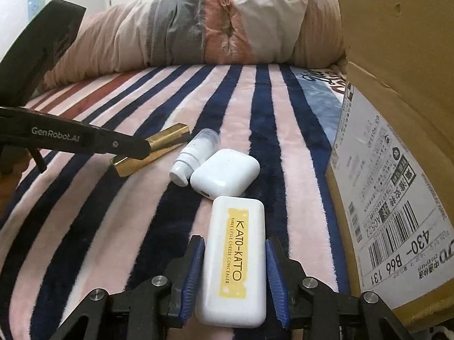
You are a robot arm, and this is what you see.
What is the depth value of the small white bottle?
approximately 173 millimeters
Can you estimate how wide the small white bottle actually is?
approximately 22 millimeters
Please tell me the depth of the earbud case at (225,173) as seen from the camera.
approximately 158 millimeters
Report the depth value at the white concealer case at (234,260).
approximately 105 millimeters
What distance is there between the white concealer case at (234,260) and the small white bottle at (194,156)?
approximately 100 millimeters
